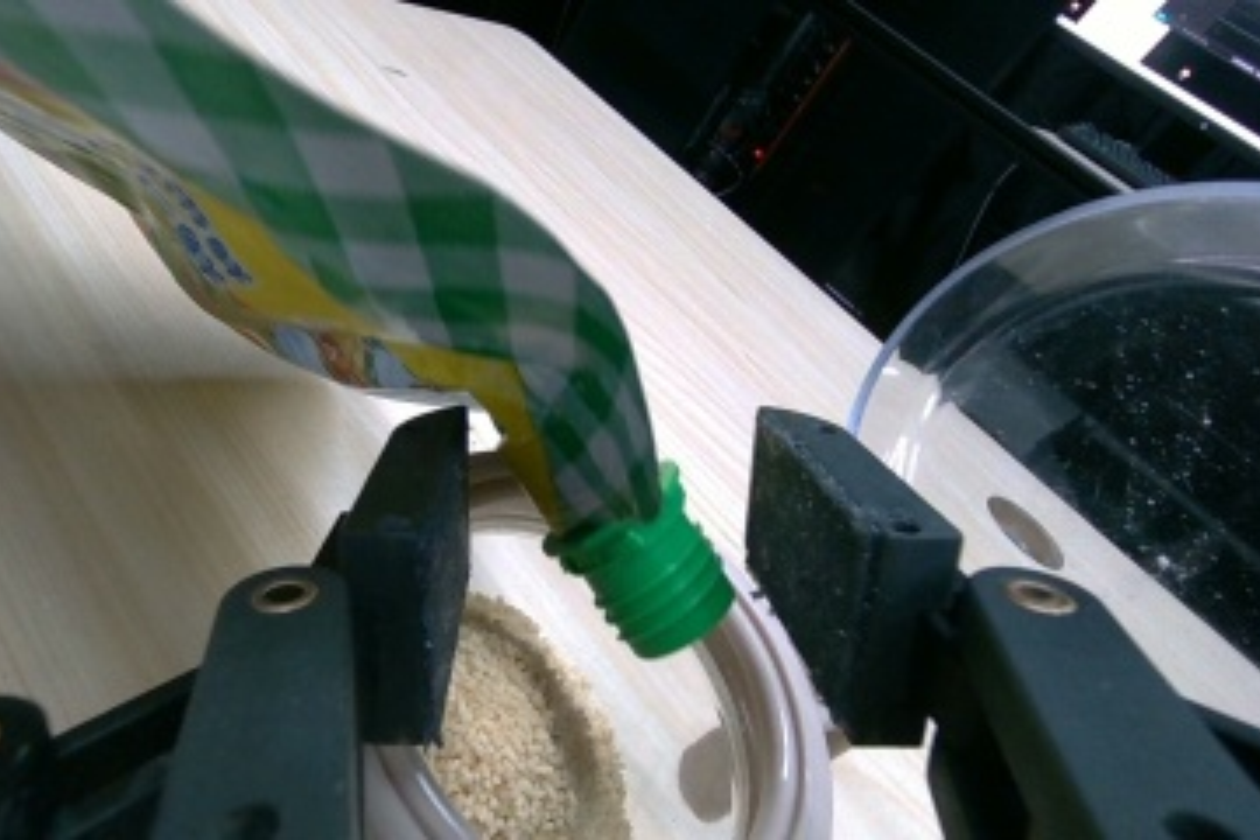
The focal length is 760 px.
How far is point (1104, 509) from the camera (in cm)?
12.1
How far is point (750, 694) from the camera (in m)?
0.112
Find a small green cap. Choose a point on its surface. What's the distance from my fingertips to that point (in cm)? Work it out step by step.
Where the fingertips would meet: at (604, 464), depth ≈ 11.2 cm
Small green cap: at (645, 565), depth ≈ 10.8 cm
Forward = object depth - fingertip depth = 10.8 - 11.2 = -0.4 cm
Right of the fingertips ≈ 0.6 cm
Down from the fingertips ≈ 1.4 cm
Straight-line distance = sqrt(forward^2 + right^2 + down^2) = sqrt((-0.4)^2 + 0.6^2 + 1.4^2) = 1.6 cm
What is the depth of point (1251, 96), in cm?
129.0
